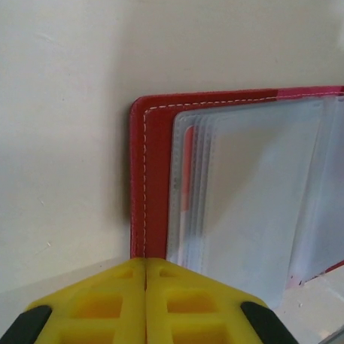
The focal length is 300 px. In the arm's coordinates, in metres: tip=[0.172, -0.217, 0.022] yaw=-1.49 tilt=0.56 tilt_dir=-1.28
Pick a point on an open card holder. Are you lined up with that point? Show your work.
Open card holder: pixel (152, 193)
Spot straight below the gripper: (134, 260)
Offset right in the image ≈ 0.002 m
Offset up in the image ≈ 0.027 m
Image right, in the arm's axes = (cos(yaw), sin(yaw)) = (cos(-1.49), sin(-1.49)) = (0.081, -0.997)
Image up, in the arm's axes = (-sin(yaw), cos(yaw)) = (0.997, 0.081)
Move = offset right · image right + offset up · image up = 0.002 · (0.081, -0.997) + 0.027 · (0.997, 0.081) = (0.027, 0.000) m
Goal = tip + move = (0.172, -0.217) + (0.027, 0.000) = (0.199, -0.217) m
Length of the move = √(0.027² + 0.000²) = 0.027 m
Lined up (within 0.02 m)? 0.027 ≥ 0.02, so no
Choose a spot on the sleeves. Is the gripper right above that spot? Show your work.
Sleeves: pixel (261, 201)
Spot straight below the gripper: (134, 260)
Offset right in the image ≈ 0.045 m
Offset up in the image ≈ 0.014 m
Image right, in the arm's axes = (cos(yaw), sin(yaw)) = (cos(-1.49), sin(-1.49)) = (0.081, -0.997)
Image up, in the arm's axes = (-sin(yaw), cos(yaw)) = (0.997, 0.081)
Move = offset right · image right + offset up · image up = 0.045 · (0.081, -0.997) + 0.014 · (0.997, 0.081) = (0.018, -0.044) m
Goal = tip + move = (0.172, -0.217) + (0.018, -0.044) = (0.190, -0.261) m
Length of the move = √(0.018² + (-0.044)²) = 0.048 m
Lined up (within 0.02 m)? 0.048 ≥ 0.02, so no
